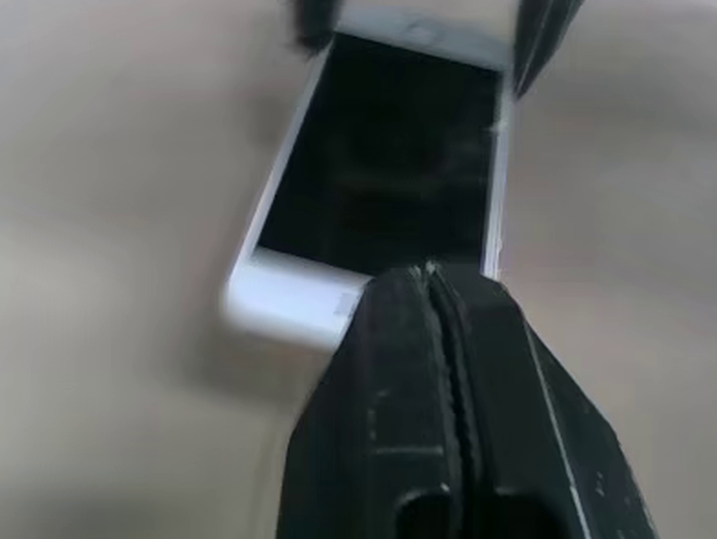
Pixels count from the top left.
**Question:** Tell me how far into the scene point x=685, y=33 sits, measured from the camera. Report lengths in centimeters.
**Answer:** 29.0 centimeters.

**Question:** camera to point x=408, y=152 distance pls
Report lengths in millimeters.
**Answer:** 199 millimeters.

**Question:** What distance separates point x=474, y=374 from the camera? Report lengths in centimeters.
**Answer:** 6.8 centimeters.

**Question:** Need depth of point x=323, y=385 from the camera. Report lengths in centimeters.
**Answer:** 7.2 centimeters.

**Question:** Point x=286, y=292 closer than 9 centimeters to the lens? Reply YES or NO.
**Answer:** NO.

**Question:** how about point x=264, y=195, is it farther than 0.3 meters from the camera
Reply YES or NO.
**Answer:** NO.

